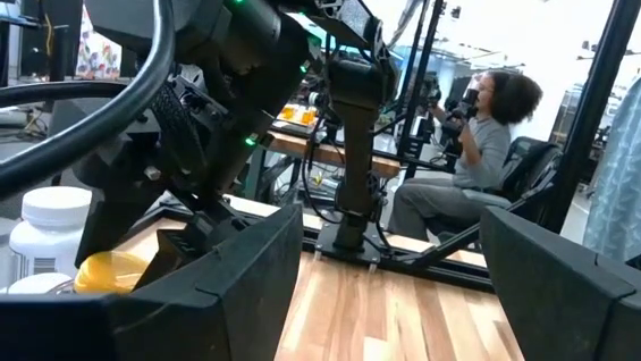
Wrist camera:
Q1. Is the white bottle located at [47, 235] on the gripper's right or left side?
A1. left

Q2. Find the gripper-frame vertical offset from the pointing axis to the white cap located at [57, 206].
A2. down: 0.094 metres

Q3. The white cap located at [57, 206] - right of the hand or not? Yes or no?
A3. no

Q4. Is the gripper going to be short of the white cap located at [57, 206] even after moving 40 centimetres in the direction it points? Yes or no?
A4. no

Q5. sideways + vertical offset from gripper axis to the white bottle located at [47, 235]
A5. left: 0.290 metres, down: 0.116 metres

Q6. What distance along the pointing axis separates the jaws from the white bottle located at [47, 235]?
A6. 0.179 metres

